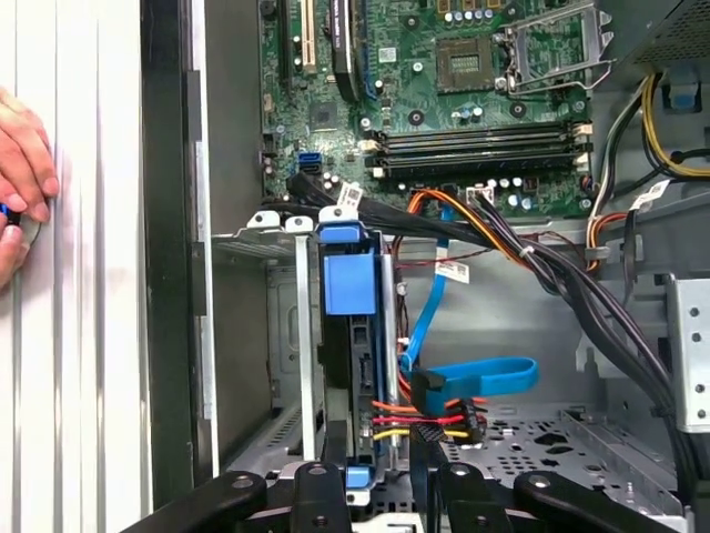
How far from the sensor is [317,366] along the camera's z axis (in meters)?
0.202

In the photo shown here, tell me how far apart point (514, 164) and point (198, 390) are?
0.249 metres

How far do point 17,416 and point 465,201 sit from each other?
42.2 cm

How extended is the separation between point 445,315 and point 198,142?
226 mm

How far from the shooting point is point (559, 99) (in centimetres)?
31.7

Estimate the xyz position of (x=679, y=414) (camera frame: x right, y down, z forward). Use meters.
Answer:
(0.133, 0.058, 0.177)

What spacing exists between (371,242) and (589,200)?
201 mm

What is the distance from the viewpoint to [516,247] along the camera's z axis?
267 mm

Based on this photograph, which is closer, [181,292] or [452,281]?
[181,292]

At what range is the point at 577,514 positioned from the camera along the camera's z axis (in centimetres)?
9.6

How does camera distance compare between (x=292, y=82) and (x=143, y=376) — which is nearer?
(x=292, y=82)

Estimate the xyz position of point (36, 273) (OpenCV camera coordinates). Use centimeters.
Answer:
(-28.1, 0.2, 38.7)

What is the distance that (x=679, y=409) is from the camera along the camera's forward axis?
177 millimetres

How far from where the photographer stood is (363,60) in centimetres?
31.2

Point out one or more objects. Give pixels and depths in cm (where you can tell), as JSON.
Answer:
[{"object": "metal drive cage", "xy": [283, 332], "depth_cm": 35.3}, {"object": "blue ribbon cable", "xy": [477, 376]}]

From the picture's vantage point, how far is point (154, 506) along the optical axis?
0.602 ft

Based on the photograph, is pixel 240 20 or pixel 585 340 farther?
pixel 240 20

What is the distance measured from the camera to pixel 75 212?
0.385 metres
